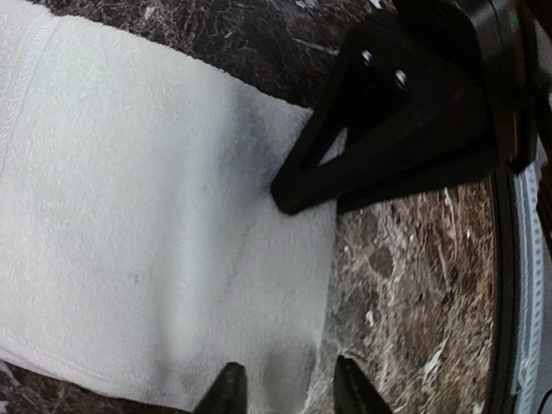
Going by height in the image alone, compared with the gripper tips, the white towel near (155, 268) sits higher.
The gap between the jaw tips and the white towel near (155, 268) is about 0.06 m.
